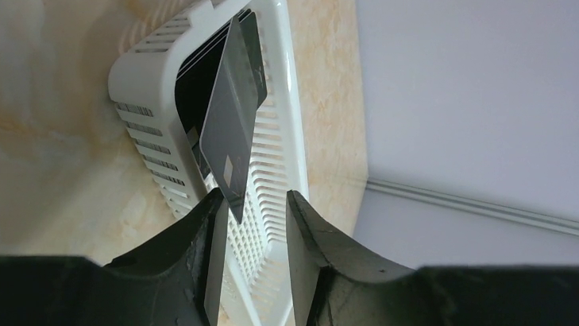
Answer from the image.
> Give the horizontal offset in the image from the fingertips to the white slotted basket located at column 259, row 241. Give it in inches. Reply in plain English.
The left-right offset of the white slotted basket with respect to the end effector is 0.2 in right.
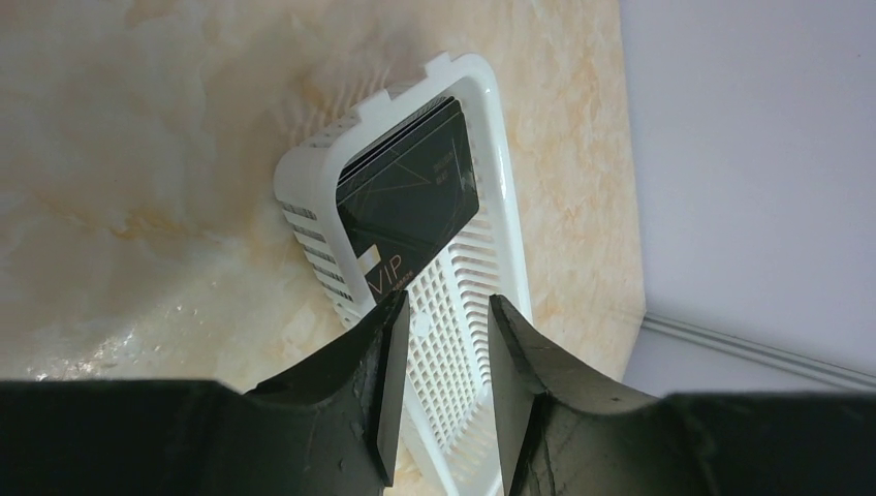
> Give the horizontal offset in the image from the fingertips to the white slotted basket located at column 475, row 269. Give it in inches. Reply in plain English.
The left-right offset of the white slotted basket with respect to the end effector is 0.7 in right.
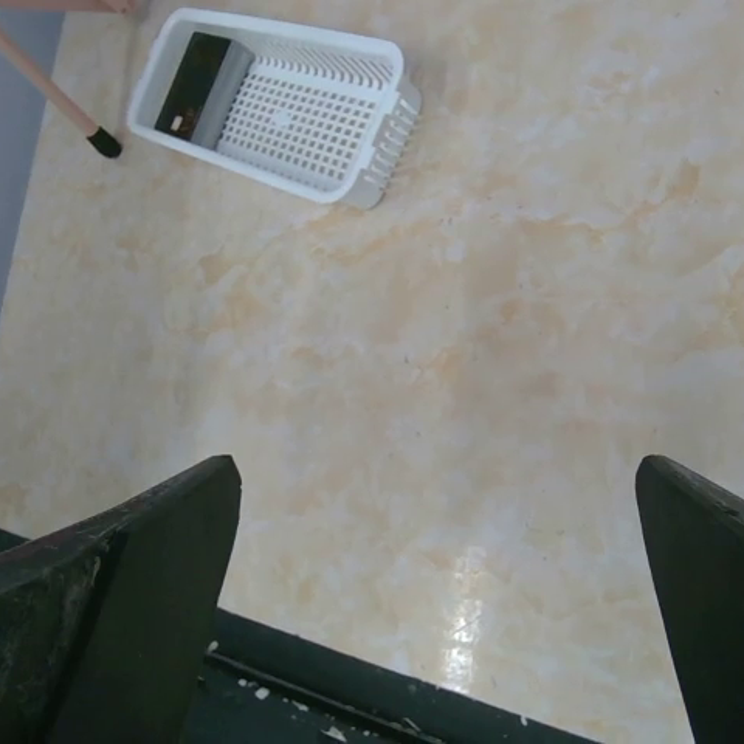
> Give the horizontal offset in the image from the fingertips to the basket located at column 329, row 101. Give it in inches. Reply in plain English.
The left-right offset of the basket with respect to the end effector is 3.3 in left.
